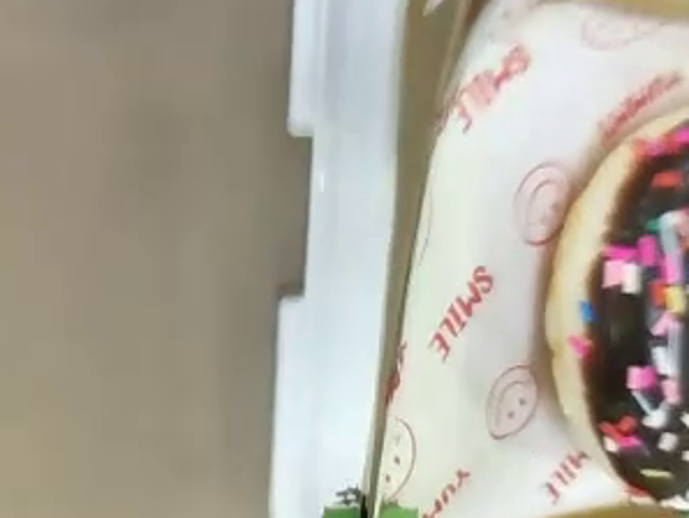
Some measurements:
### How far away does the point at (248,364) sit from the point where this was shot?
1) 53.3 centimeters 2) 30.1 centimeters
1)

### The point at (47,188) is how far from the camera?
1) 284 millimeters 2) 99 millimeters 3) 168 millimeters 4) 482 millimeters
4)

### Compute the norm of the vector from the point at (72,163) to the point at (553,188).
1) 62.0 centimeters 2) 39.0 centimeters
2)

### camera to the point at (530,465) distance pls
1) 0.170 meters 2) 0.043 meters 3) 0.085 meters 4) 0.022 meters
1)

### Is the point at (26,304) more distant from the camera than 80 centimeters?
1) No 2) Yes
1)

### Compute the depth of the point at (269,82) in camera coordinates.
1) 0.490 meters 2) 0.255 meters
1)

